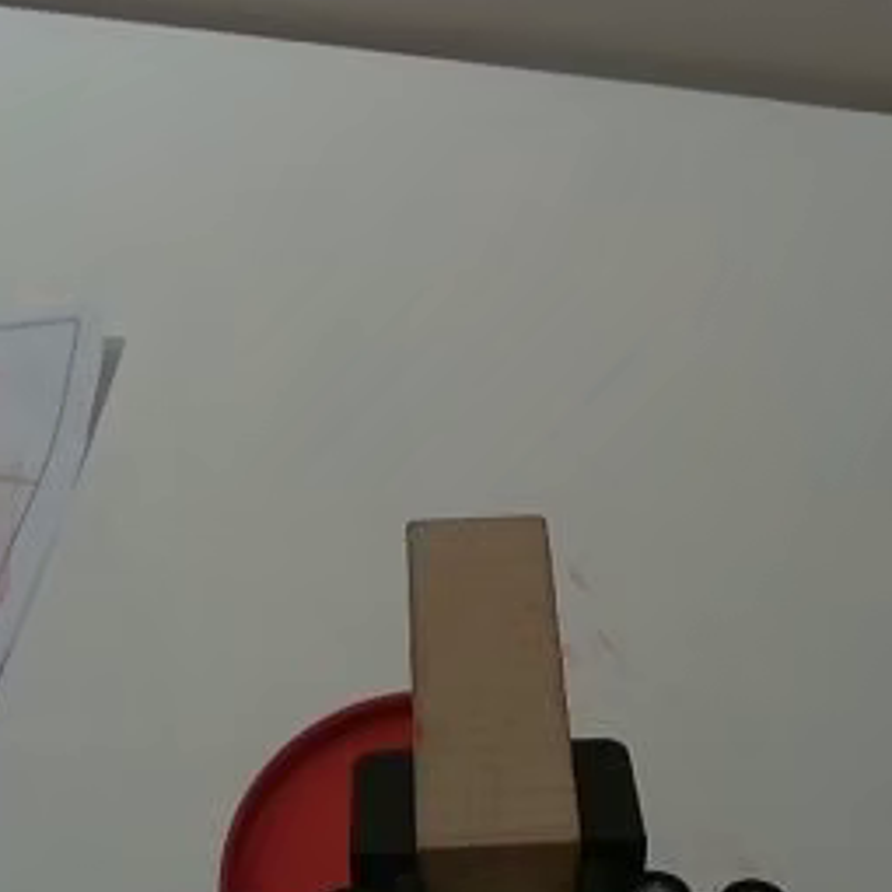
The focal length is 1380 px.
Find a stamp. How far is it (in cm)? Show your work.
Pixel: (487, 722)
Endpoints: (414, 738), (567, 728)
Size in the image = √((567 - 414)² + (738 - 728)²) = 153 px
Actual size ≈ 1.8 cm
Distance from the camera = focal length · actual size / size in the image = 1380 · 1.8 / 153 = 16.2 cm
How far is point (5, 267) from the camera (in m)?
0.313
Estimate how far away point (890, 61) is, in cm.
34.8
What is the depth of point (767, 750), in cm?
24.6
